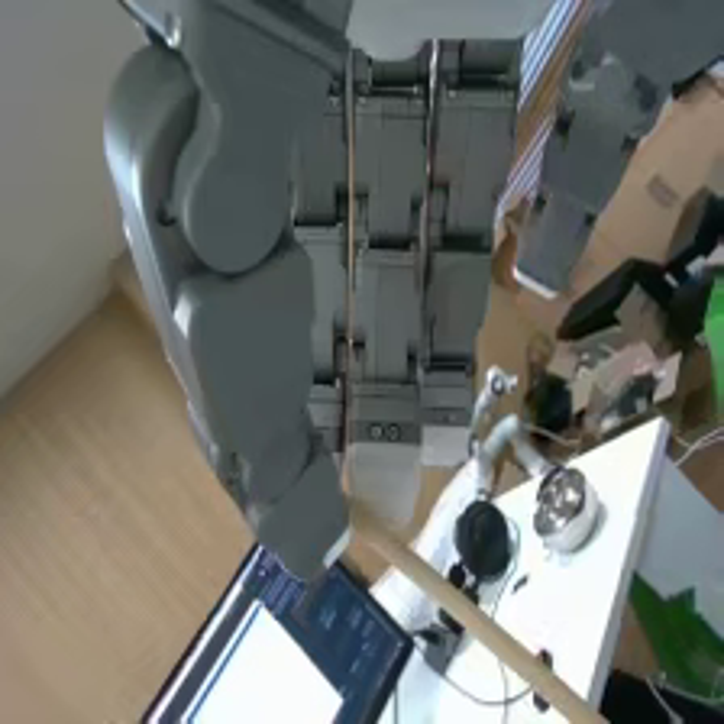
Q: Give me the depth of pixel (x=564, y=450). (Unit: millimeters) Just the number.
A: 2740
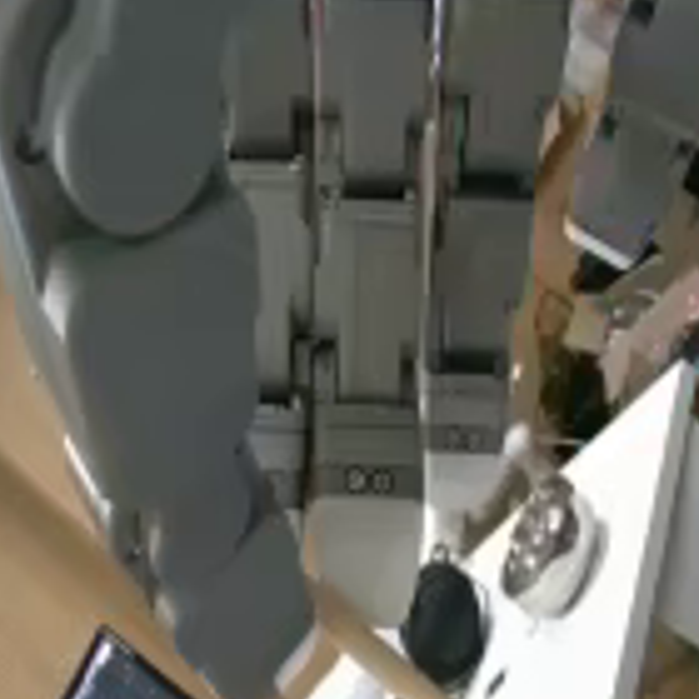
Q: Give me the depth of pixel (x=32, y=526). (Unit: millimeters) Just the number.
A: 2457
